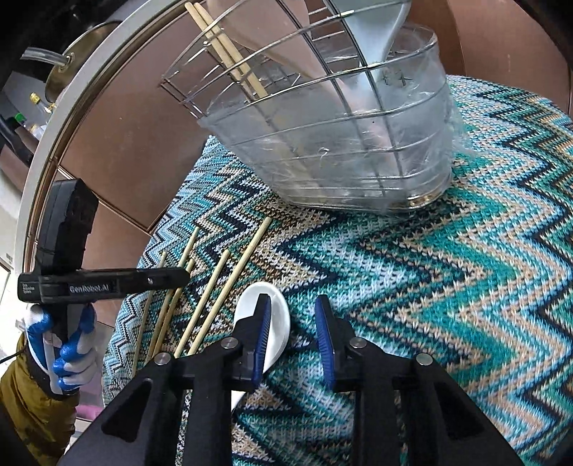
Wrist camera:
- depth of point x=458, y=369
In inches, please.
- About 2.7 inches.
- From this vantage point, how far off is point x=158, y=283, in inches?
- About 6.6 inches.
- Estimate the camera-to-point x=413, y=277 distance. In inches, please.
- About 4.1 inches.
